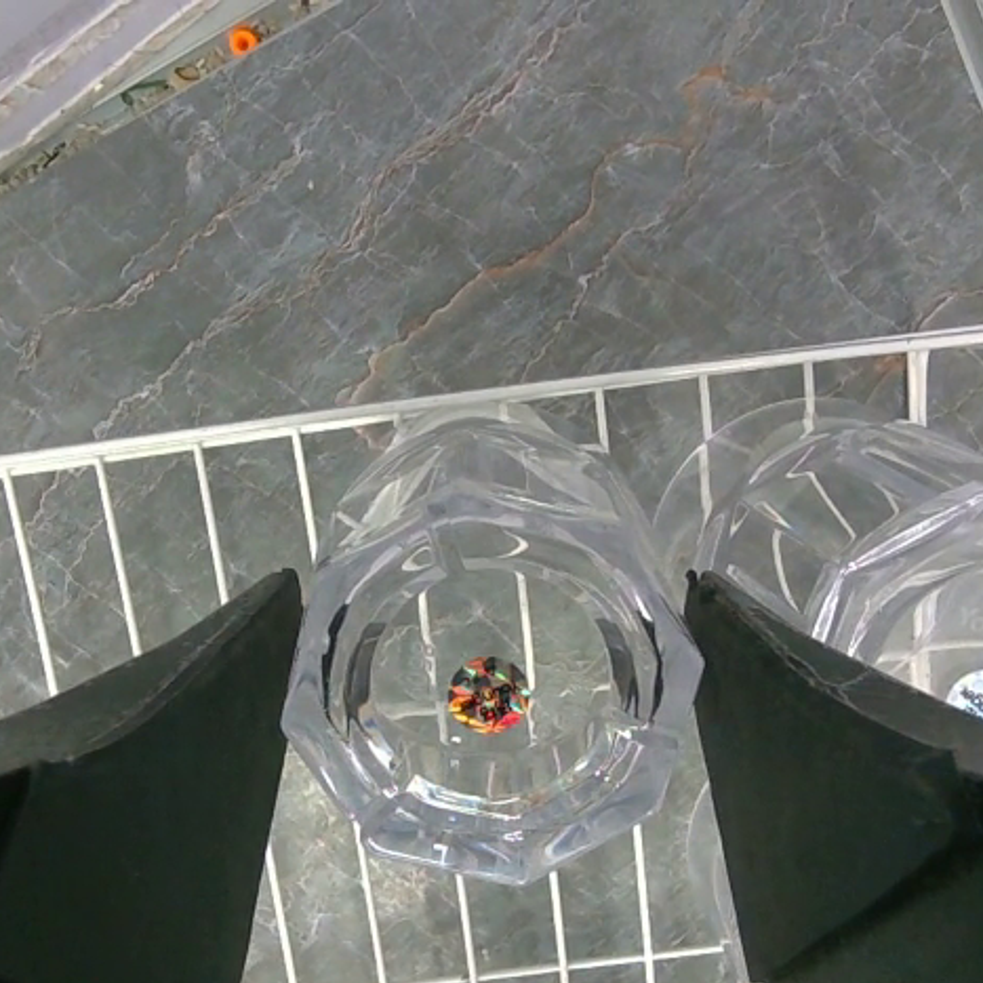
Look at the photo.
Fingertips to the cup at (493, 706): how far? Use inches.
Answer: Approximately 0.8 in.
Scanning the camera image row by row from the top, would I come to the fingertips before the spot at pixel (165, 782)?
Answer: Yes.
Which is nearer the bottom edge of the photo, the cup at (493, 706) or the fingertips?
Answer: The cup at (493, 706).
